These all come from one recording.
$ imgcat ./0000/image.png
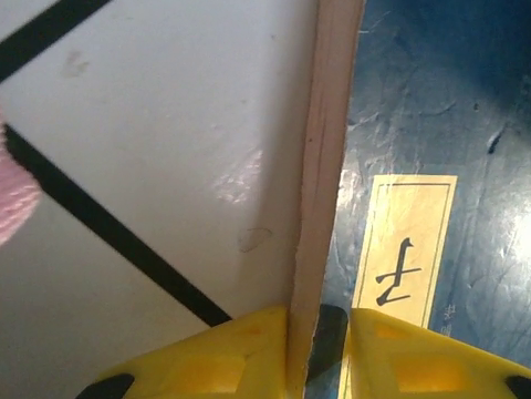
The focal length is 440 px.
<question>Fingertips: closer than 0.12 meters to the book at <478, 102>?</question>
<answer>yes</answer>
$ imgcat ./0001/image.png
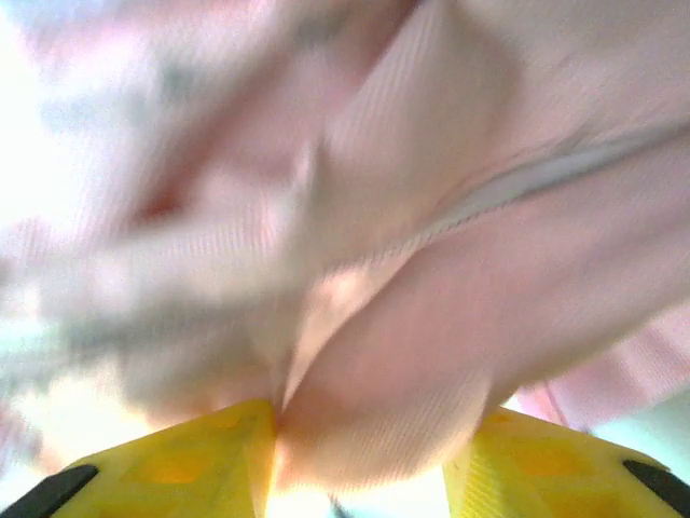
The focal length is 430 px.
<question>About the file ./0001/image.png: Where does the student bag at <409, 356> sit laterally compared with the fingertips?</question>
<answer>right by 0.010 meters</answer>
